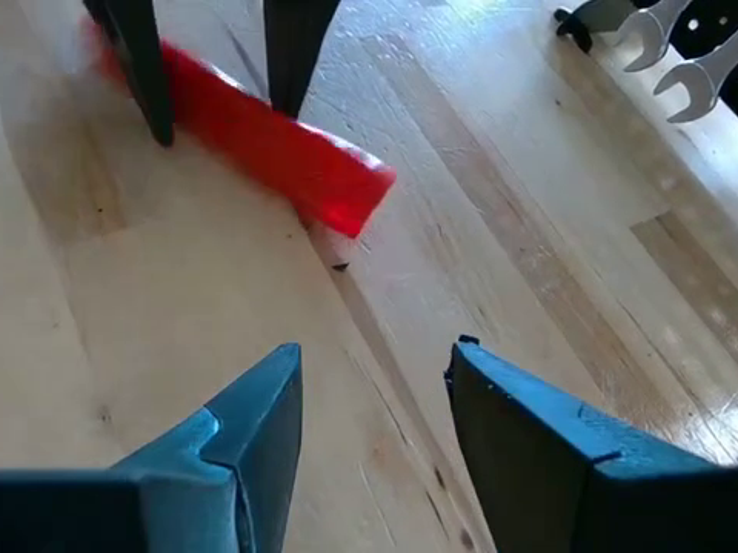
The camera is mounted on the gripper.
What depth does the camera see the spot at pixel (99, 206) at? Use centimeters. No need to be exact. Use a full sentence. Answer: The spot at pixel (99, 206) has a depth from the camera of 18cm.
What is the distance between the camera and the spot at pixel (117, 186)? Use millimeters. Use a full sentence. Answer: The range from the camera to the spot at pixel (117, 186) is 183mm.
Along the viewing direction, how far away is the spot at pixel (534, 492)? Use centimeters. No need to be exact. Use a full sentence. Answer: Measured from the camera, the spot at pixel (534, 492) is 7cm away.
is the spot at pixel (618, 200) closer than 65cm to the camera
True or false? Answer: True.
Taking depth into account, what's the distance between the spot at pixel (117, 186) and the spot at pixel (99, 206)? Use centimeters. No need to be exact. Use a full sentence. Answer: In the real scene, the spot at pixel (117, 186) and the spot at pixel (99, 206) are separated by 1cm, point to point.
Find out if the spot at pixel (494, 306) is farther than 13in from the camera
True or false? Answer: False.
